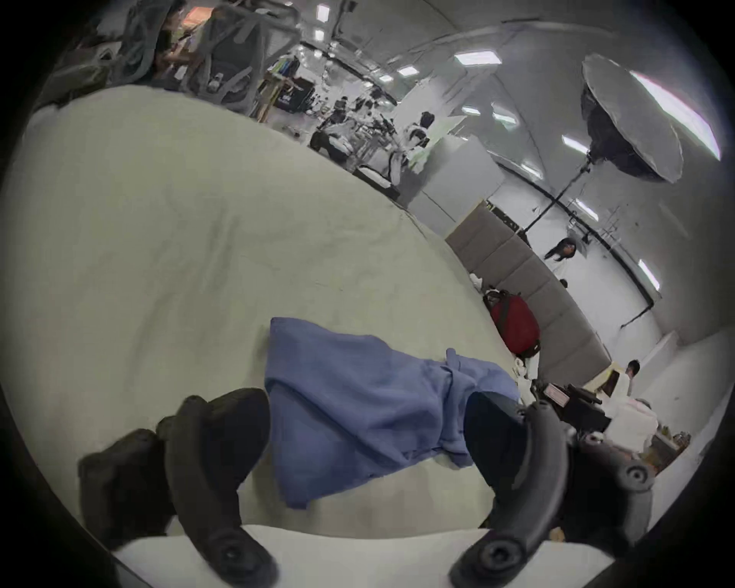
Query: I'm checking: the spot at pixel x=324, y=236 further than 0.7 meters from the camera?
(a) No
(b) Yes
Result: (a)
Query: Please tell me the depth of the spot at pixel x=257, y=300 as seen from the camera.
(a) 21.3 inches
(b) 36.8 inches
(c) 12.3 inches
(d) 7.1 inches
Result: (d)
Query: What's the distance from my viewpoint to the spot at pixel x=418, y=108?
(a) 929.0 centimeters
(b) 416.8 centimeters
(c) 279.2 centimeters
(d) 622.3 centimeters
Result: (b)
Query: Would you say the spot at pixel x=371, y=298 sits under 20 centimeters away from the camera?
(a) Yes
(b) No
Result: (b)
